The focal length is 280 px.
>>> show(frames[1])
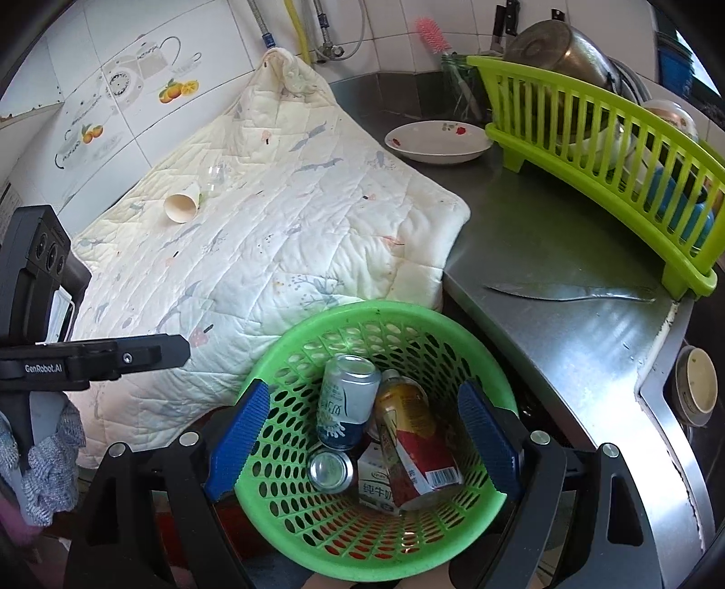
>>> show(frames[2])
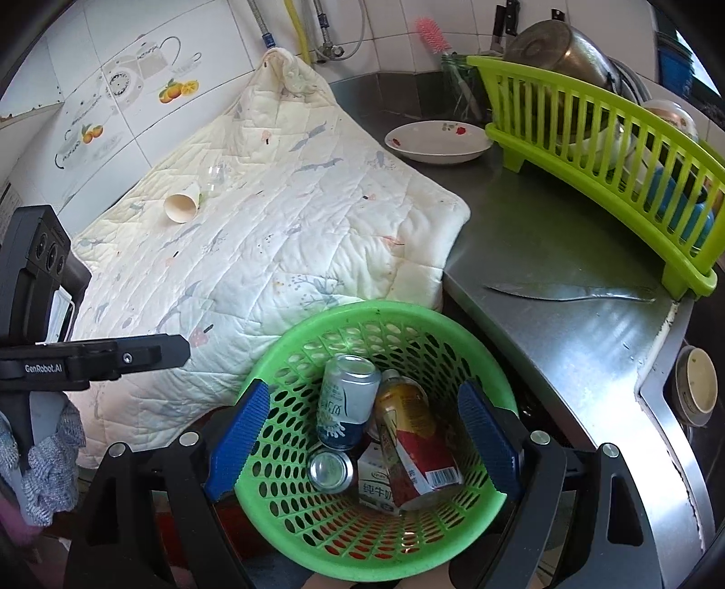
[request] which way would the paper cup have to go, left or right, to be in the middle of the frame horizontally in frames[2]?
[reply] Right
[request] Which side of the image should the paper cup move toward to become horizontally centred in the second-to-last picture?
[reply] Right
